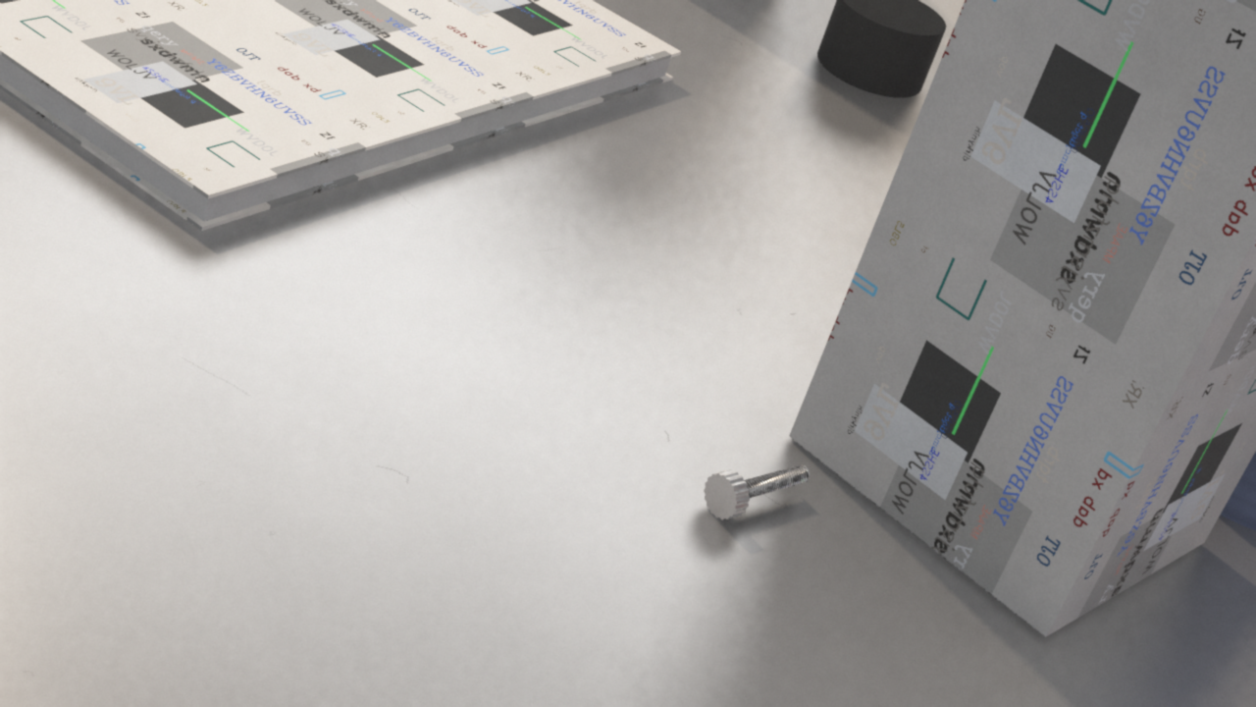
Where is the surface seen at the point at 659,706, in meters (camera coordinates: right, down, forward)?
(0.006, 0.062, 0.347)

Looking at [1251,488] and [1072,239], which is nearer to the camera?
[1072,239]

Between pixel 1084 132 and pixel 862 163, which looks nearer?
pixel 1084 132

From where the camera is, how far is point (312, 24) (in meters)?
0.52

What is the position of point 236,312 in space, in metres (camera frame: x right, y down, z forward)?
(-0.082, -0.009, 0.412)

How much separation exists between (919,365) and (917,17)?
0.24 m

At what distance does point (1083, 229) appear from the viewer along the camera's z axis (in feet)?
1.22

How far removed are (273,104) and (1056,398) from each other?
0.20 m

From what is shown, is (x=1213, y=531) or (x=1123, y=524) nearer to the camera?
(x=1123, y=524)

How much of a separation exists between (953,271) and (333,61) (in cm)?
18.7

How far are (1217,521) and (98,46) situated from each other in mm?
287

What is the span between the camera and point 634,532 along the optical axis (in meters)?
0.39

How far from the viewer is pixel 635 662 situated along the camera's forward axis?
13.97 inches

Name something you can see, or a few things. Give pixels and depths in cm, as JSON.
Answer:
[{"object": "bolt", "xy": [738, 491], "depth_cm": 39.5}]

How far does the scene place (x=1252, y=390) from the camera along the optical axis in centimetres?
40.1

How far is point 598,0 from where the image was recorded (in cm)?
61.2

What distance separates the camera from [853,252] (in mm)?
517

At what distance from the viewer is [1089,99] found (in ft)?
1.19
